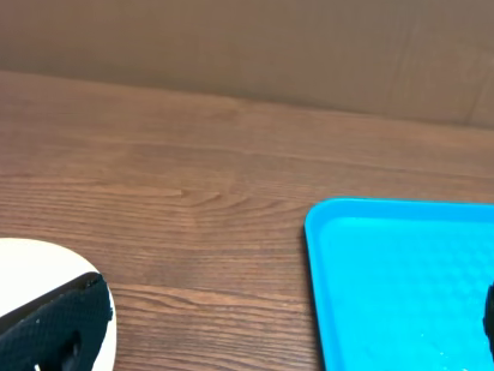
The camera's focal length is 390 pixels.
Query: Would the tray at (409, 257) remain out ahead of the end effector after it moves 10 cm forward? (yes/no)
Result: Yes.
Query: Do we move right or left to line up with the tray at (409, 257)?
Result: right
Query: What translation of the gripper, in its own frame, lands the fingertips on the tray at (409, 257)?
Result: Right: 10.1 cm, then down: 16.4 cm, then forward: 20.5 cm.
